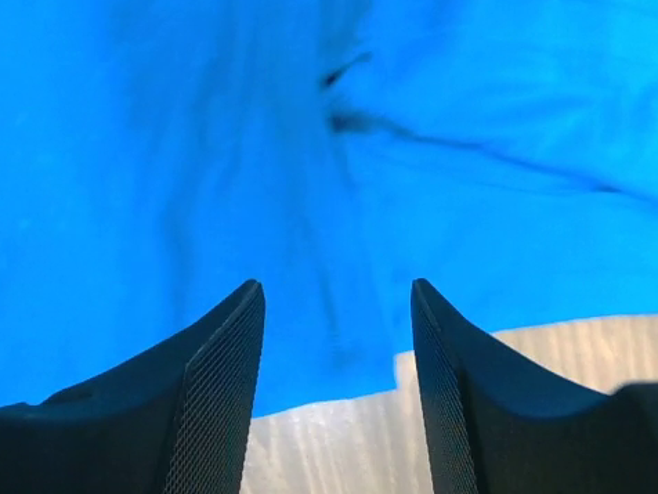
The z-distance from the camera to the spot at 495,464 is 6.1 cm.
The spot at 194,264 lies at a distance from the spot at 228,256 of about 1.4 cm.
Depth-wise, of the spot at 637,273 and the spot at 28,132, the nearer is the spot at 28,132.
The spot at 28,132 lies at a distance from the spot at 401,253 of about 15.4 cm.
The camera depth at the spot at 228,256 is 22.5 cm.
